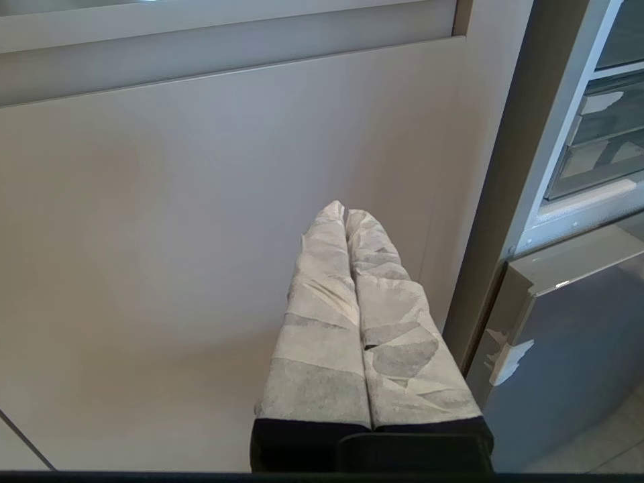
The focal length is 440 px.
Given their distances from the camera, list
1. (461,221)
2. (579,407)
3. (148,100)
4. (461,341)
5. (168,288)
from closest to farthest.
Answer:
(148,100)
(168,288)
(461,221)
(461,341)
(579,407)

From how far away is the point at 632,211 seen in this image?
64.9 cm

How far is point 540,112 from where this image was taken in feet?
1.484

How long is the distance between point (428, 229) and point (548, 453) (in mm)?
943

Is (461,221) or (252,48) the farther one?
(461,221)

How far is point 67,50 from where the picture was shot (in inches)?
10.37

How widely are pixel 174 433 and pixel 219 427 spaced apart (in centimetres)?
5.8

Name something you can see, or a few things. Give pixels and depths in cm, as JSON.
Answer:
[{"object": "beige cabinet door", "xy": [145, 234], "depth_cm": 35.0}]

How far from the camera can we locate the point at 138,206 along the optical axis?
33.3cm

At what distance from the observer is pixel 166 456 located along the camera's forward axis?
54.5 cm

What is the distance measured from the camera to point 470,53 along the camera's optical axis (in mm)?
387

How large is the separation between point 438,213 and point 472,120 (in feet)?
0.358

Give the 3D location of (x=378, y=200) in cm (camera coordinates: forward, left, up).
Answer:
(44.2, -5.4, 4.1)

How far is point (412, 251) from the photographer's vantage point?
1.700 ft

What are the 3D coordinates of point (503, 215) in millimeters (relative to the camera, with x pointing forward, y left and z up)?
(537, -216, 32)

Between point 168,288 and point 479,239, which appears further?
point 479,239

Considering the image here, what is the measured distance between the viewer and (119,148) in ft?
0.994

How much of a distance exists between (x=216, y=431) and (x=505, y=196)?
46.5cm
